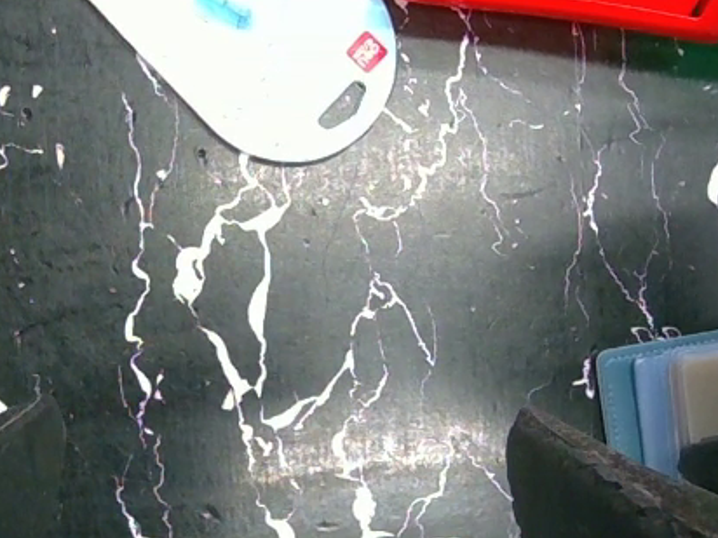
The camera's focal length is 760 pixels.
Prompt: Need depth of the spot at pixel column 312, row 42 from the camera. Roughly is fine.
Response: The depth is 28 cm.

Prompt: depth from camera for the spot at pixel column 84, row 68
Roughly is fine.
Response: Estimated at 27 cm.

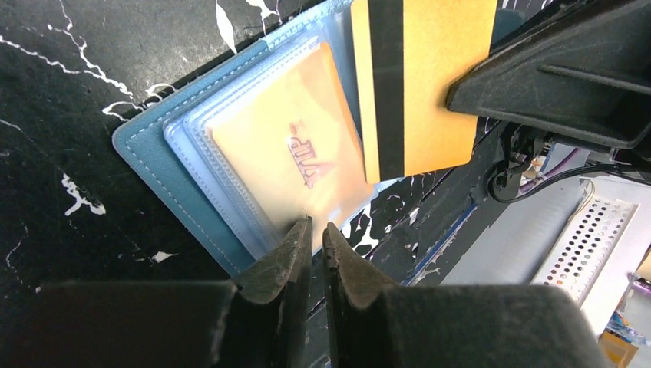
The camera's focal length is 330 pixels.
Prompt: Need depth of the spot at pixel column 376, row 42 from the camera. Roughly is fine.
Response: The depth is 13 cm.

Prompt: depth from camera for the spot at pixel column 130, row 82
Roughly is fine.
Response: Estimated at 9 cm.

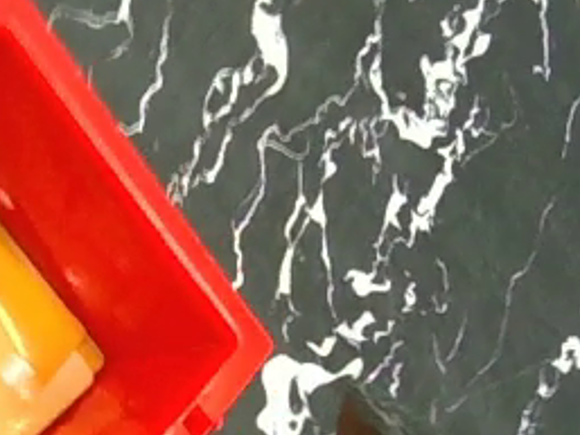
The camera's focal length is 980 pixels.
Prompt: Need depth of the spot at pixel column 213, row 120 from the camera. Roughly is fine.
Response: The depth is 37 cm.

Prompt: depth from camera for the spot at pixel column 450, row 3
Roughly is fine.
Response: Estimated at 47 cm.

